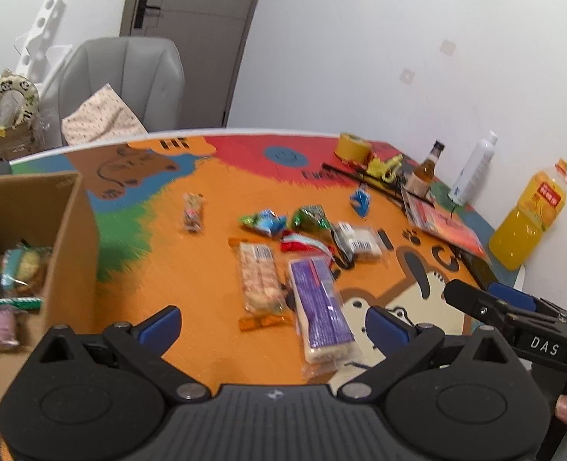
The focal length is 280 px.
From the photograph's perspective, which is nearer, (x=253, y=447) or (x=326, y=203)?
(x=253, y=447)

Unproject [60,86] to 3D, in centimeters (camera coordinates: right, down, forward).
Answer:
(-74.6, -50.2, 63.6)

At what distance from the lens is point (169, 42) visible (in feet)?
2.70

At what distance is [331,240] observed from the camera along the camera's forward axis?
0.39 m

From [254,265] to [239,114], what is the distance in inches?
74.08

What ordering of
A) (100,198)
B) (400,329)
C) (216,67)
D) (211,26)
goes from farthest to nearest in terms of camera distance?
(216,67), (211,26), (100,198), (400,329)

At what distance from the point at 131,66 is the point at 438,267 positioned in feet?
3.65

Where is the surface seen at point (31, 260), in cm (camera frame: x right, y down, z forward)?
(-24.2, 2.6, 19.0)

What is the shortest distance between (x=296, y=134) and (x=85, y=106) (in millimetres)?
728

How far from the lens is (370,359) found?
0.851ft

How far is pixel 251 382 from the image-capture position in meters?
0.21

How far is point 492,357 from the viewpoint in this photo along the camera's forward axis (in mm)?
70

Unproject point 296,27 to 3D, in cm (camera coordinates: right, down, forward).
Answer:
(8.0, -111.9, 126.0)

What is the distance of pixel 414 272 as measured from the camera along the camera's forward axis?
15.49 inches

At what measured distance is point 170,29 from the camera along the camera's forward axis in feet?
4.48

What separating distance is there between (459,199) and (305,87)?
0.97 metres

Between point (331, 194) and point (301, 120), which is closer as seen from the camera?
point (331, 194)

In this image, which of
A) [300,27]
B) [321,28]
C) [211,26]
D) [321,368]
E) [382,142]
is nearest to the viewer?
[321,368]

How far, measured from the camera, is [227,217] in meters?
0.37

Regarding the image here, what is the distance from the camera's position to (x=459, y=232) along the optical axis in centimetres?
51.0

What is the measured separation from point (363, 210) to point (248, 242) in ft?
0.73

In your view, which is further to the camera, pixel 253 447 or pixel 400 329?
pixel 400 329

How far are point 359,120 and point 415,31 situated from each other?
0.46 meters
